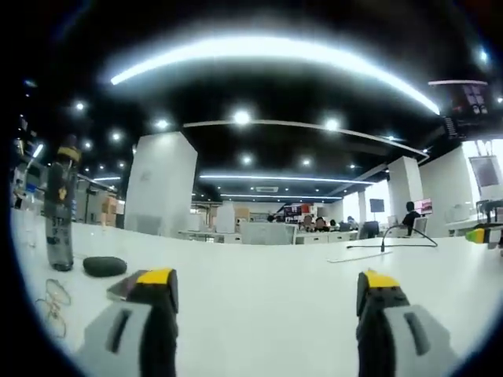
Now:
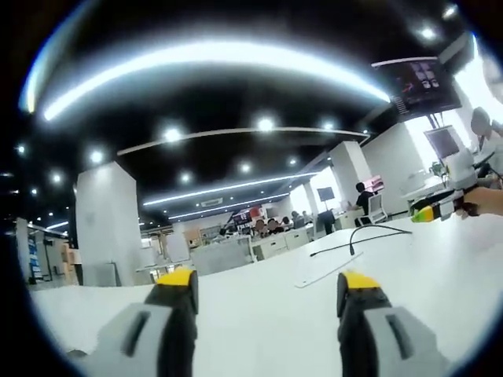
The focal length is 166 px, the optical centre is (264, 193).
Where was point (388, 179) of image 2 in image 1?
[437, 204]
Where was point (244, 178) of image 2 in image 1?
[302, 172]
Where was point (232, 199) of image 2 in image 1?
[287, 190]
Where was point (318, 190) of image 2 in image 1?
[371, 200]
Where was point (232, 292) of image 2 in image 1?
[270, 256]
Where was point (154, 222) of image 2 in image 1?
[205, 195]
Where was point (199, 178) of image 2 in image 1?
[258, 163]
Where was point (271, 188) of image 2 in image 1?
[326, 189]
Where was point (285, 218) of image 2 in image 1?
[332, 221]
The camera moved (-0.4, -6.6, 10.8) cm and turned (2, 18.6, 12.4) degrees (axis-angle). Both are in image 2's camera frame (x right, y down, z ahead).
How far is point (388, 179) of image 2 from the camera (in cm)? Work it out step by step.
In image 1: (437, 204)
Lens distortion: too large to triangulate
Depth: about 421.2 cm
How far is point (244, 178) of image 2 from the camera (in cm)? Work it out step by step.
In image 1: (302, 172)
Lens distortion: small
Corrected for the turn = (302, 172) rotated by (-2, -18.6, -12.4) degrees = (243, 176)
Shift in y = 176 - 178 = -2 px, too small to triangulate
Depth: about 563.1 cm
